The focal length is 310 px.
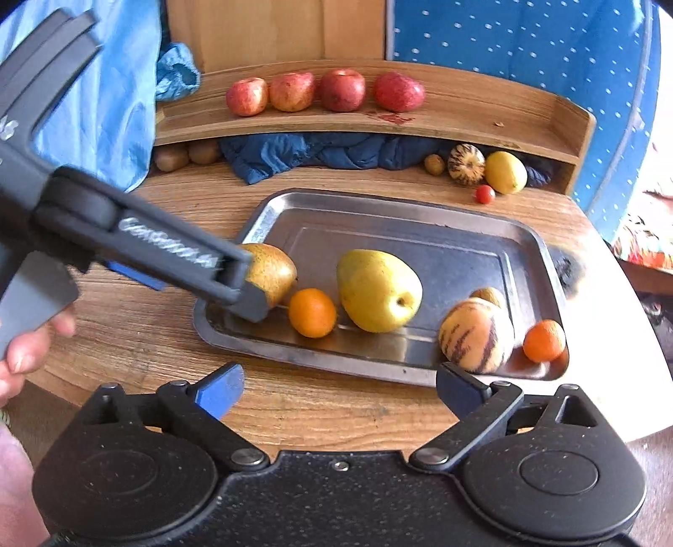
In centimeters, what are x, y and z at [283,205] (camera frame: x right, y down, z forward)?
(-6.3, -9.5, 33.9)

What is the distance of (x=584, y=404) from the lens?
6.9cm

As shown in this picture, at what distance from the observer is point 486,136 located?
34.6 centimetres

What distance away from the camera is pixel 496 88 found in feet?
1.222

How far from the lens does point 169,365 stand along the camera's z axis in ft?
0.704

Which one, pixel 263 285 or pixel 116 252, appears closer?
pixel 116 252

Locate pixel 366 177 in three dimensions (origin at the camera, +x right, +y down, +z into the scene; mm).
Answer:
(34, -148, 393)

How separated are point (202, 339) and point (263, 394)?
0.063 m

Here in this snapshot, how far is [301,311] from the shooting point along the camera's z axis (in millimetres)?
211

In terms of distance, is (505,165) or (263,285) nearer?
(263,285)

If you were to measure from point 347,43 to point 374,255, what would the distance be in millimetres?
380

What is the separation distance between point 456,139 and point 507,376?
304 mm

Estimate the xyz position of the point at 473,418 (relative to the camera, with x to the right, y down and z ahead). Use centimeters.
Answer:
(3.4, 3.3, 7.0)

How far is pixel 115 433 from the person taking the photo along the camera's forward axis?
5.4 cm

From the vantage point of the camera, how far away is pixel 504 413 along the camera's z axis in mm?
71

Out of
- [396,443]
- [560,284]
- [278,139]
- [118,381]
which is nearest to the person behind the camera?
[396,443]

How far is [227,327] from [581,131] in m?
0.516

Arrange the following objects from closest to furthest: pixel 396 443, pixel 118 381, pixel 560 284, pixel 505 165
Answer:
1. pixel 396 443
2. pixel 118 381
3. pixel 560 284
4. pixel 505 165

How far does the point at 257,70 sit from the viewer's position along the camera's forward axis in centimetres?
39.0

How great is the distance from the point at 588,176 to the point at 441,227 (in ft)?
1.299

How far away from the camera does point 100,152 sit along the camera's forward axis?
0.326 metres

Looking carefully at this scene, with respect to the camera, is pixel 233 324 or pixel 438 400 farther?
pixel 233 324

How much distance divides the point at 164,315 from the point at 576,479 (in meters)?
0.288
